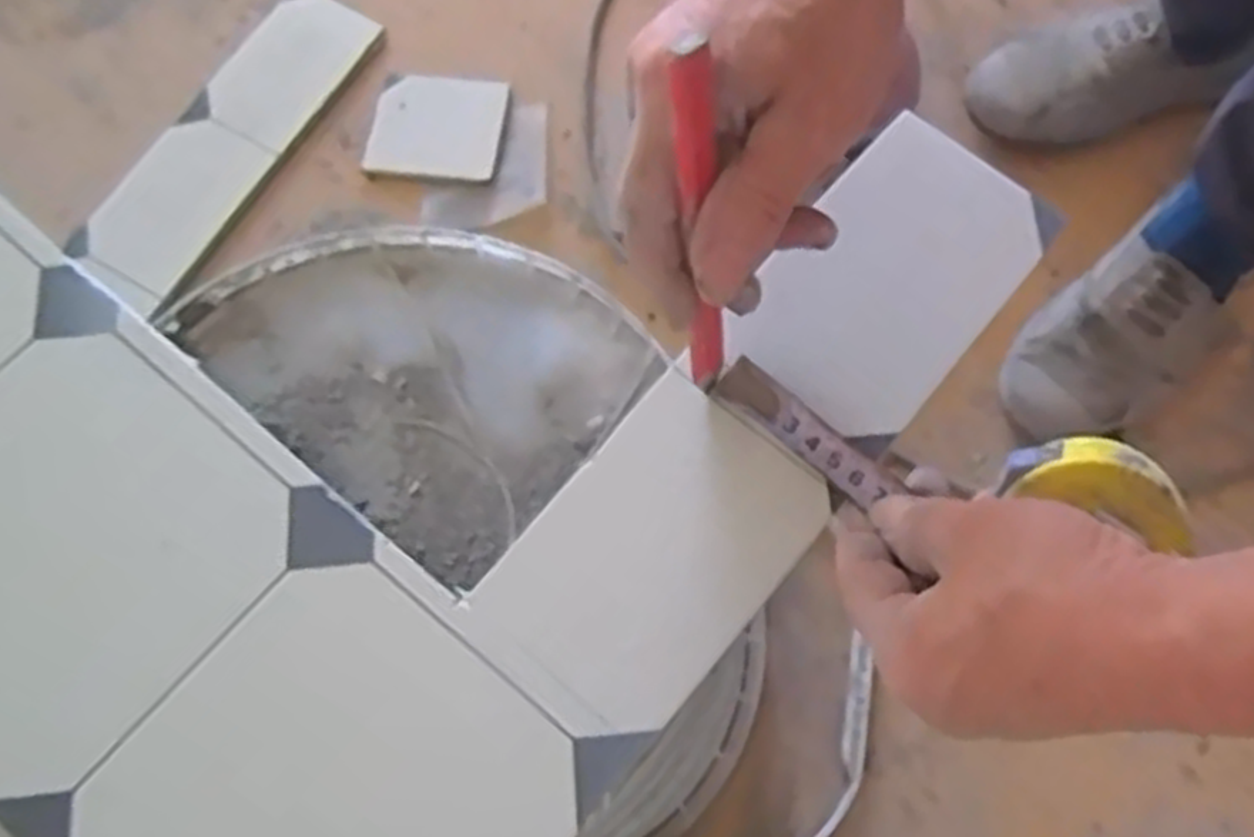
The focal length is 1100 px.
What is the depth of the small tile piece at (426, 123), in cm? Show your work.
Endpoints: (371, 129), (504, 129)
Actual size ≈ 10.2 cm
Size in the image = 504 - 371 = 133 px
Distance from the camera = focal length × actual size / size in the image = 1100 × 10.2 / 133 = 84.4 cm
